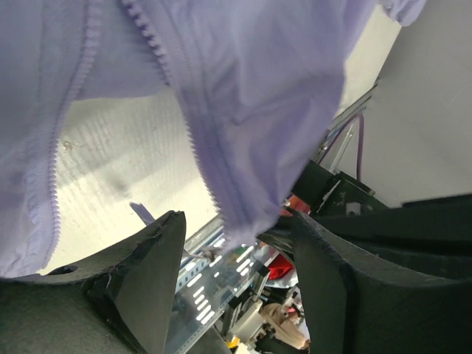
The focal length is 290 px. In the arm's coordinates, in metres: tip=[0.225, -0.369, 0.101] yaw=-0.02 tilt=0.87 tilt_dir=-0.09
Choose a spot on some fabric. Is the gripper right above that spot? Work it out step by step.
Fabric: pixel (251, 68)
Going straight down, the gripper lands at: (236, 214)
Error right in the picture ≈ 0.046 m
Error up in the picture ≈ 0.050 m
Picture right, in the arm's axes = (cos(yaw), sin(yaw)) = (cos(-0.02), sin(-0.02)) = (1.000, -0.020)
Picture up, in the arm's axes = (-sin(yaw), cos(yaw)) = (0.020, 1.000)
Move = error right × picture right + error up × picture up = 0.046 × (1.000, -0.020) + 0.050 × (0.020, 1.000) = (0.047, 0.049) m
Target = tip + move = (0.225, -0.369) + (0.047, 0.049) = (0.272, -0.320) m
Distance to move = √(0.047² + 0.049²) = 0.068 m
Lined up (within 0.02 m)? 0.068 ≥ 0.02, so no
